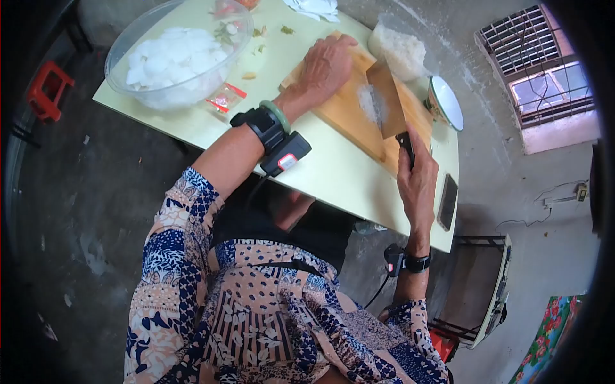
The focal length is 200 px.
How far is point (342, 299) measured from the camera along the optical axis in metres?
0.340

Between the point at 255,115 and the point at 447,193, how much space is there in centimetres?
55.4

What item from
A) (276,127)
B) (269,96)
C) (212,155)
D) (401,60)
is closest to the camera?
(212,155)

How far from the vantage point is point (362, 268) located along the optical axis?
3.859ft

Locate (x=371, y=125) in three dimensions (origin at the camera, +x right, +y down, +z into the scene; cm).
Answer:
(13.3, -12.6, 37.2)

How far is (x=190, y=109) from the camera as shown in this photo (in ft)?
0.859

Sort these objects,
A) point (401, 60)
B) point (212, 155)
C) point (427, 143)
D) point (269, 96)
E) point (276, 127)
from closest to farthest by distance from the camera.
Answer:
point (212, 155) < point (276, 127) < point (269, 96) < point (401, 60) < point (427, 143)

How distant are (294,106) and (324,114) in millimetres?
97

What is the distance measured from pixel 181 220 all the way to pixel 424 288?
0.443m

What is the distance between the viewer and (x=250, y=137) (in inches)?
9.58

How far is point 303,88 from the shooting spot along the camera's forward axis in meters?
0.263

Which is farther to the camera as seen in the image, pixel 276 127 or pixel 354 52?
pixel 354 52

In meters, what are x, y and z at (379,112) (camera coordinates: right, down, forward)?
(0.153, -0.156, 0.369)

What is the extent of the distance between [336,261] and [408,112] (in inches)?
16.65

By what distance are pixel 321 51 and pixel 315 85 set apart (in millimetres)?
64

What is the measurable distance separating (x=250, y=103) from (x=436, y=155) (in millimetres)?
519

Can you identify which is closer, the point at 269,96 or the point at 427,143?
the point at 269,96

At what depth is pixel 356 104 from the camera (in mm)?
362

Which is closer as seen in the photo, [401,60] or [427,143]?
[401,60]

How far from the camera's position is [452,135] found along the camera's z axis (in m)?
0.555

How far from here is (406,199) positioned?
0.284 m

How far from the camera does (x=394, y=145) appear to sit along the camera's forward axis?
38.1 centimetres

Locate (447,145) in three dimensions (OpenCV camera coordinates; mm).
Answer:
(475, -143, 526)
